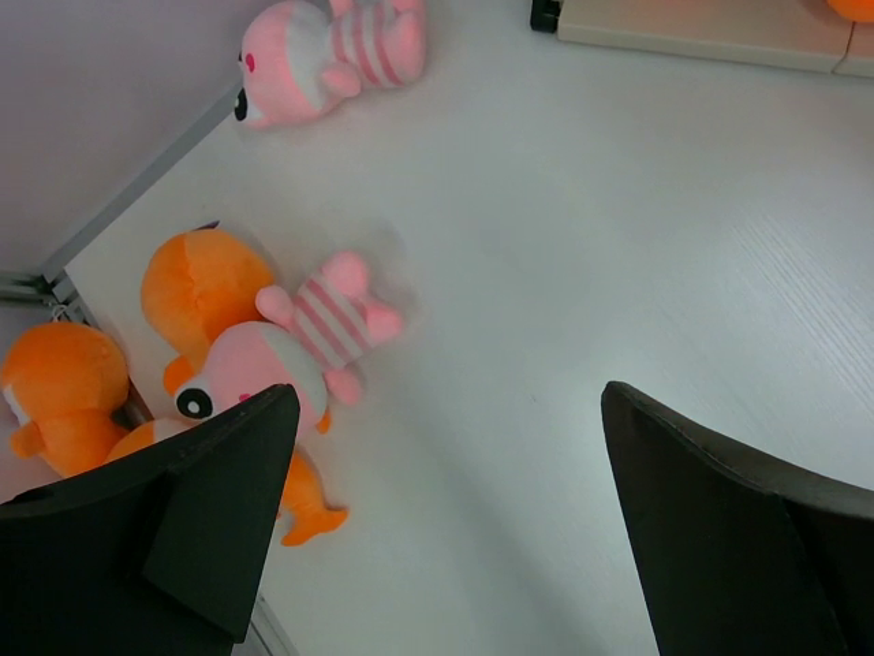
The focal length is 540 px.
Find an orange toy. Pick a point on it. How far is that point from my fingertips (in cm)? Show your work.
Where the fingertips would meet: at (447, 397), depth ≈ 14.9 cm
Orange toy: at (205, 276), depth ≈ 46.7 cm
Forward = object depth - fingertip depth = 46.7 - 14.9 = 31.8 cm
Right of the fingertips ≈ -21.1 cm
Down from the fingertips ≈ -6.5 cm
Straight-line distance = sqrt(forward^2 + right^2 + down^2) = sqrt(31.8^2 + (-21.1)^2 + (-6.5)^2) = 38.7 cm
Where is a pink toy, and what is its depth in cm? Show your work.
Position in the image: (305, 62)
Edge pixels: (241, 64), (424, 64)
Size in pixels = 424 - 241 = 183 px
True size ≈ 16.4 cm
Distance = focal length * true size / size in pixels = 540 * 16.4 / 183 = 48.4 cm
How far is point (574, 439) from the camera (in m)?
0.483
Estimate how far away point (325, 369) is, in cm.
47.9
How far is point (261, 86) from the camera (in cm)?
47.3
